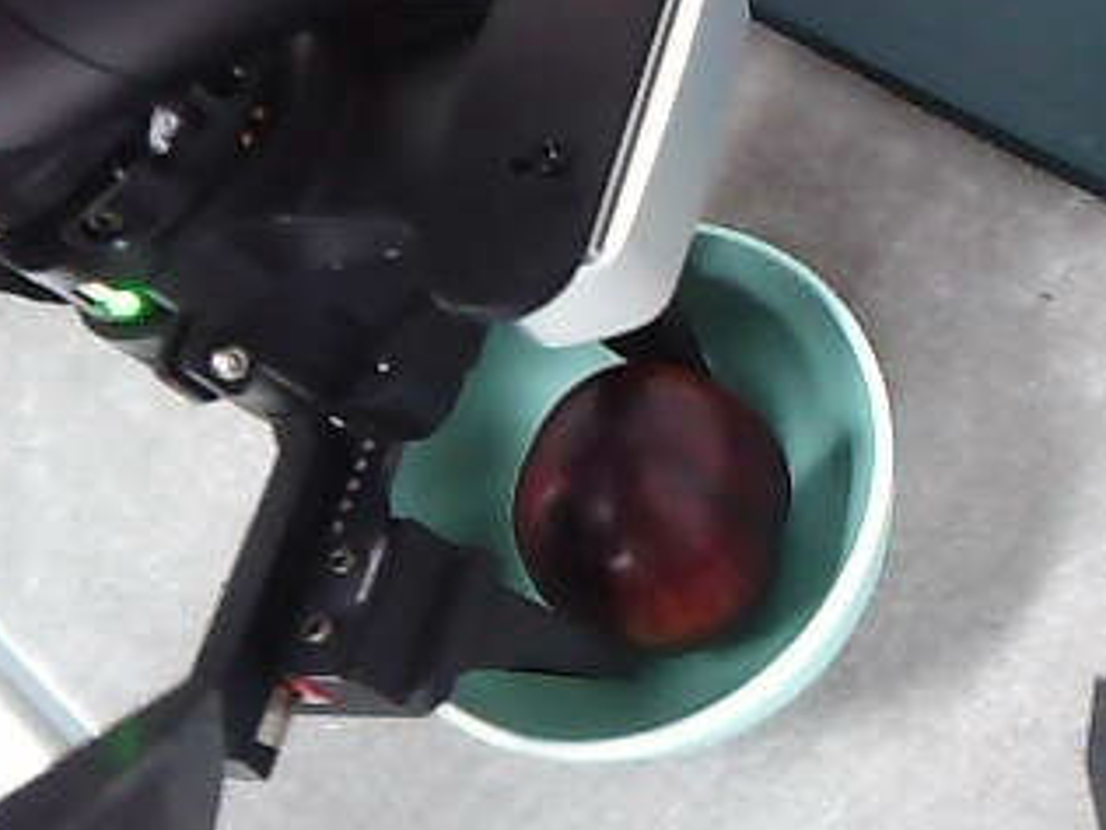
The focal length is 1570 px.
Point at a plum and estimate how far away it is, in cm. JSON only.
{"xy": [649, 502], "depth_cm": 31.2}
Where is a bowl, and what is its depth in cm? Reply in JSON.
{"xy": [848, 429], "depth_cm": 32.8}
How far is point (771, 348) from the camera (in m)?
0.34
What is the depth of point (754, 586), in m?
0.32
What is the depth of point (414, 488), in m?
0.35
